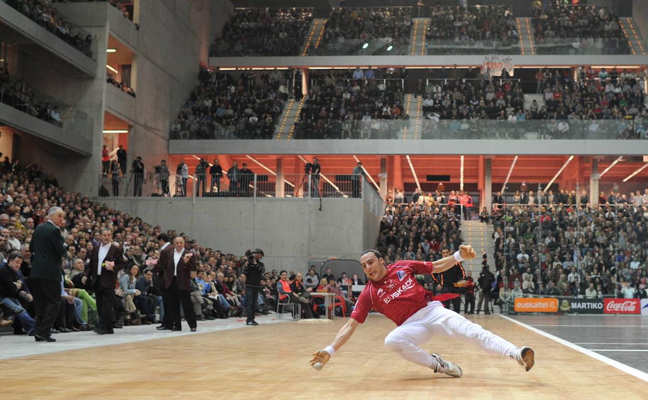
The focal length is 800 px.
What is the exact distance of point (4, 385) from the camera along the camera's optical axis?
20.9ft

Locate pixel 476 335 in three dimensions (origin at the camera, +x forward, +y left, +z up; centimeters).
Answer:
(686, -132, -117)

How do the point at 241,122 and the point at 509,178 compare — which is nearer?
the point at 241,122

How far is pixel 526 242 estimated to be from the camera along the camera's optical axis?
26.9m

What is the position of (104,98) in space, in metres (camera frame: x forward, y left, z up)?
(31.89, 8.81, 4.05)

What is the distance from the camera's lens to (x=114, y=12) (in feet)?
107

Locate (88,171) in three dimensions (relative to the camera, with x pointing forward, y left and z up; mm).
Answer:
(31812, 9430, 1131)

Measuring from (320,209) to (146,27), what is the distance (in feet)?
42.8

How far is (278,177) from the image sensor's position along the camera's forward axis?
119 ft

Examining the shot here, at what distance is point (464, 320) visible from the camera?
709 cm

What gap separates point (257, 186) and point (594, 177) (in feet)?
61.5

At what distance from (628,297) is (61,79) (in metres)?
22.8

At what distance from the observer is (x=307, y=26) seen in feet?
158

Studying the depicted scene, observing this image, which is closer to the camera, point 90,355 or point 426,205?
point 90,355

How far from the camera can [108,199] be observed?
31469mm

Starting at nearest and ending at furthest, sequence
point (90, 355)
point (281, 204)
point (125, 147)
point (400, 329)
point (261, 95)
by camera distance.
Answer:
1. point (400, 329)
2. point (90, 355)
3. point (281, 204)
4. point (125, 147)
5. point (261, 95)

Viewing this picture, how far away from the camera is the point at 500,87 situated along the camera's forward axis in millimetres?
42750

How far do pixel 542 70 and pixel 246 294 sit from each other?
32644 mm

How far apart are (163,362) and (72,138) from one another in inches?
919

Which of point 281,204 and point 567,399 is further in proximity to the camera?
point 281,204

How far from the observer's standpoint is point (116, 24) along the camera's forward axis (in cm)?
3291

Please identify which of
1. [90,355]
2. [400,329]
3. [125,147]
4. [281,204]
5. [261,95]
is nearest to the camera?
[400,329]

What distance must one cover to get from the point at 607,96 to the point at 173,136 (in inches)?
882
